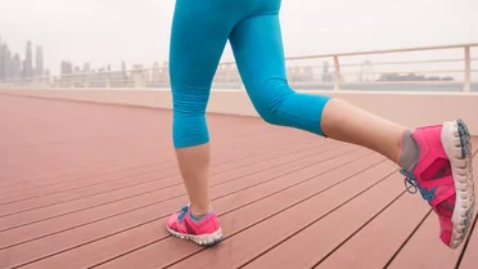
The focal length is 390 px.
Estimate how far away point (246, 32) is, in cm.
110.5
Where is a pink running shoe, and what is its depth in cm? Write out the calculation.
Position in the image: (445, 178)
Opposite edges: (437, 125), (455, 247)
Apparent size = sqrt((455 - 437)**2 + (247 - 125)**2) = 123 px
Real size ~ 27.5 cm
Distance = focal length * real size / apparent size = 390 * 27.5 / 123 = 87.2 cm
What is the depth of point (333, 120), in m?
0.931
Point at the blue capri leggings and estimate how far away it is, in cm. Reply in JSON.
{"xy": [251, 50], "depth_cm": 109.4}
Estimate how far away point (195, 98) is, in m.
1.151
